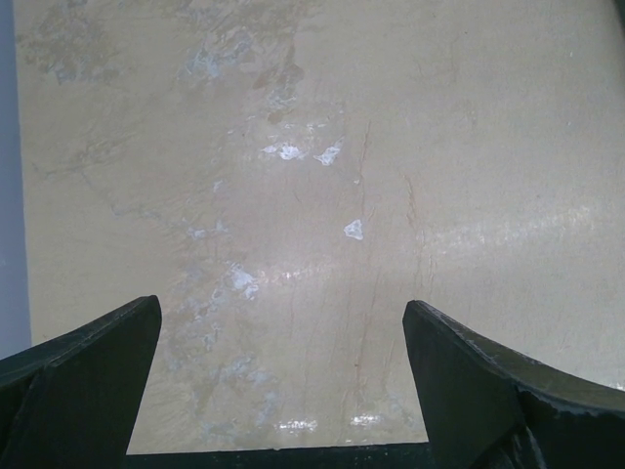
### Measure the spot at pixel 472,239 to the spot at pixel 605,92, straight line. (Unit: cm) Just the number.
16

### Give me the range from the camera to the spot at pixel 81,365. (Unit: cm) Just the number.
9

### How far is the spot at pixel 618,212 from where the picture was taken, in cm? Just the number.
33

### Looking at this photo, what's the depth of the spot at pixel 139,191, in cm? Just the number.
41

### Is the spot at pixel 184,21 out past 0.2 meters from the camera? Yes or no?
Yes

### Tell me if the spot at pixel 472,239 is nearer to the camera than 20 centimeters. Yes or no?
No

